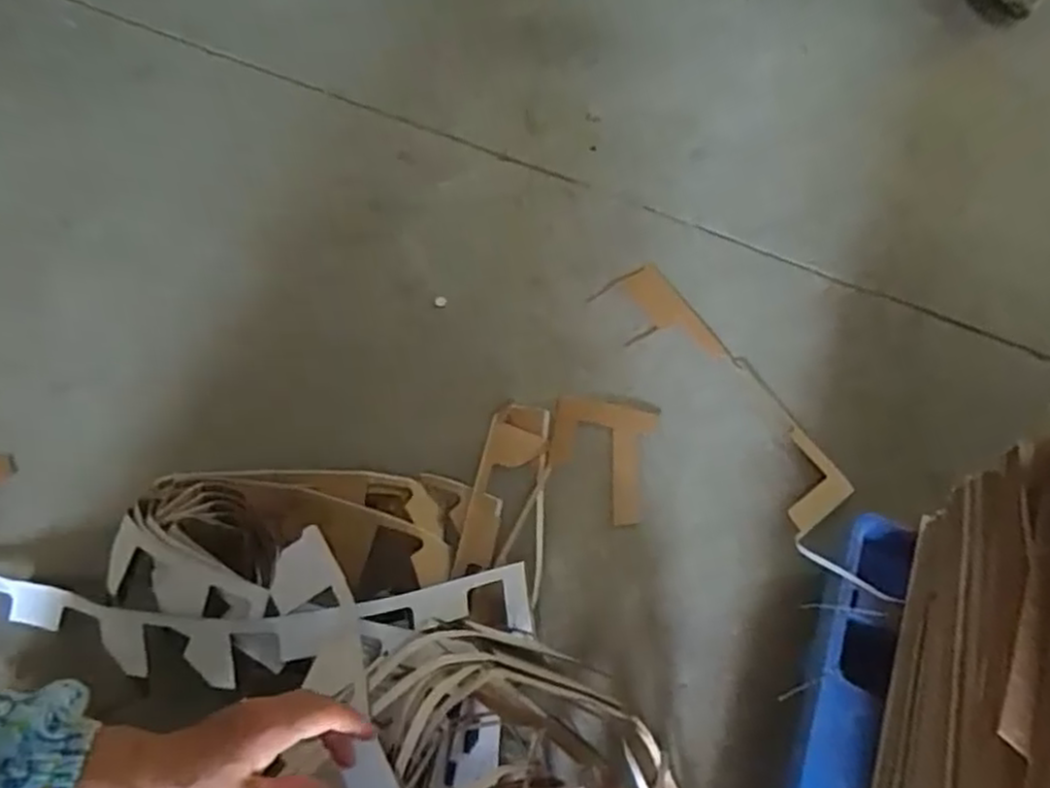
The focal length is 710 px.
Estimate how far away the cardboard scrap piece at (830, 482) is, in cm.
98.9
